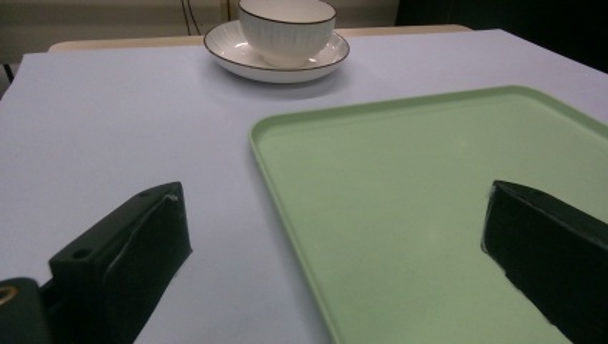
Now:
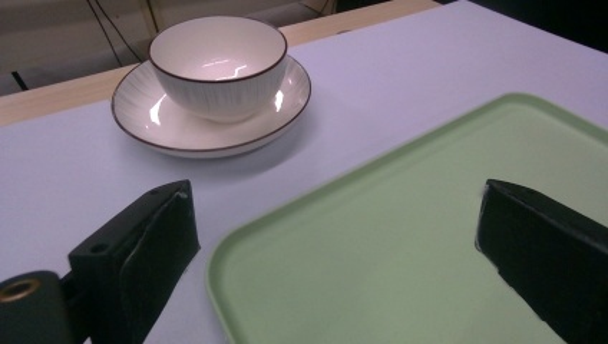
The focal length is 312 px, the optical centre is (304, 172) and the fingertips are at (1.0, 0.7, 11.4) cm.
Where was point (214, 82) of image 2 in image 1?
[280, 22]
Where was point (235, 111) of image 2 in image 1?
[290, 51]
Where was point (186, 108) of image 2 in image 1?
[256, 46]
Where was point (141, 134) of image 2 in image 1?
[219, 53]
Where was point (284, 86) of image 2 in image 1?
[327, 49]
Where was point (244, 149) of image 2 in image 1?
[290, 77]
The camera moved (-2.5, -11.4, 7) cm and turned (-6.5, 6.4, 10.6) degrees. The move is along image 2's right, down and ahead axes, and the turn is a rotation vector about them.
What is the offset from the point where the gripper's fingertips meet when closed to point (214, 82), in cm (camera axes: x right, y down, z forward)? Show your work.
In image 1: (280, 22)
Lens distortion: small
With the camera's turn undone = (280, 22) rotated by (6.5, -6.4, -10.6) degrees = (209, -17)
Disparity in y = -17 - 82 = -99 px
Pixels from centre = -17 - 172 = -189 px
Depth = (focal length × move down - pixels from centre × move ahead) / disparity = (312 × (-11.4) - (-189) × 7) / (-99) = (-3556.8 - (-1323)) / (-99) = -2233.8 / (-99) = 22.6 cm
Right of the camera = (x - centre x) × depth / focal length = (214 - 304) × 22.6 / 312 = -6.5 cm
Down from the camera = (y - centre y) × depth / focal length = (82 - 172) × 22.6 / 312 = -6.5 cm
From the fingertips = (right, down, depth) - fingertips = (-6.5, -6.5, 22.6) - (1.0, 0.7, 11.4) = (-7.5, -7.2, 11.2) cm
Would closing now pinch that exact spot? no
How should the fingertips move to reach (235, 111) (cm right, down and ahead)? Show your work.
In image 1: (290, 51)
Lens distortion: small
With the camera's turn undone = (290, 51) rotated by (6.5, -6.4, -10.6) degrees = (226, 14)
Disparity in y = 14 - 111 = -97 px
Pixels from centre = 14 - 172 = -158 px
Depth = (focal length × move down - pixels from centre × move ahead) / disparity = (312 × (-11.4) - (-158) × 7) / (-97) = (-3556.8 - (-1106)) / (-97) = -2450.8 / (-97) = 25.3 cm
Right of the camera = (x - centre x) × depth / focal length = (235 - 304) × 25.3 / 312 = -5.6 cm
Down from the camera = (y - centre y) × depth / focal length = (111 - 172) × 25.3 / 312 = -4.9 cm
From the fingertips = (right, down, depth) - fingertips = (-5.6, -4.9, 25.3) - (1.0, 0.7, 11.4) = (-6.6, -5.6, 13.9) cm
Would closing now pinch that exact spot? no
